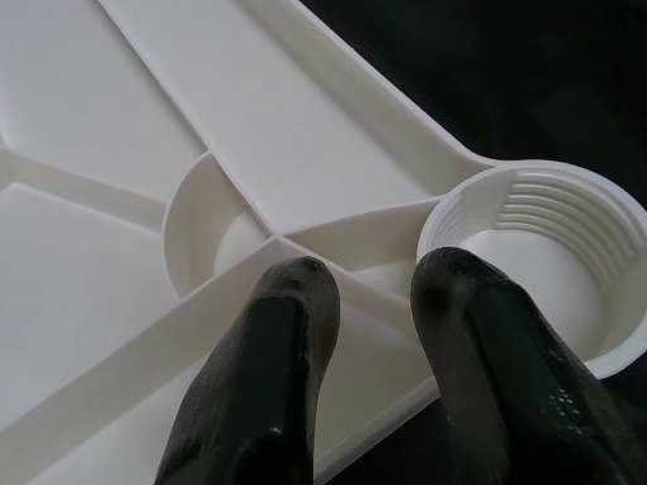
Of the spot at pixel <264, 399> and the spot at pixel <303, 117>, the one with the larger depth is the spot at pixel <303, 117>.
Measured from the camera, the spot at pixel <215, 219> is 6.3 in away.
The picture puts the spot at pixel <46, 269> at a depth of 6.7 in.
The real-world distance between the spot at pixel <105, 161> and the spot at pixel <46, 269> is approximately 1.7 in.
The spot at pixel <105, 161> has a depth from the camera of 7.3 in.
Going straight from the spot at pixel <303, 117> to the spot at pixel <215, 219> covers 2.0 in.
